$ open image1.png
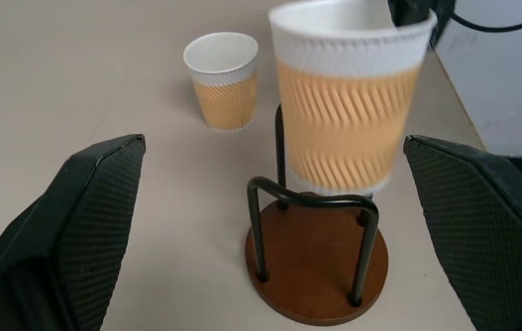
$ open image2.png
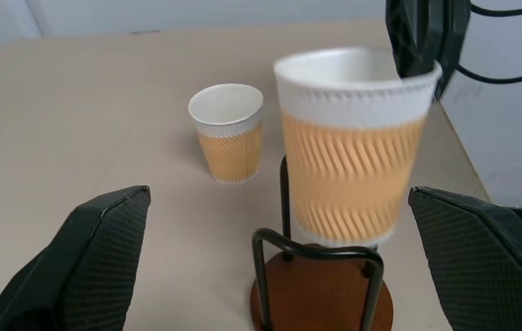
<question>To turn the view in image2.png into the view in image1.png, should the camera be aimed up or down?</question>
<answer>Down.</answer>
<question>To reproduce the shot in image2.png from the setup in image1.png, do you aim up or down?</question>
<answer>Up.</answer>
